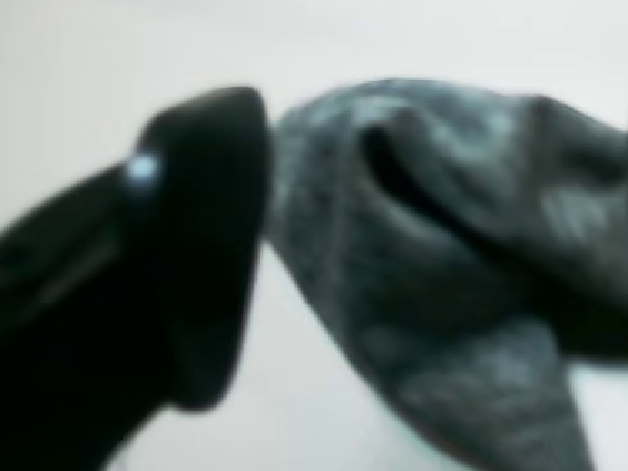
**Distance of point column 498, row 300 relative to point column 491, row 317 in millimeters? Digits only.**
4

**Work out how far point column 568, row 30 is from the camera's viewpoint. (Unit: millimeters) Digits only.**
197

**How far does the camera sit from point column 229, row 54 in millimeters? Digits only.**
257

**Depth difference? point column 464, row 79 vs. point column 491, row 317. (Unit: millimeters) Digits only.**
40

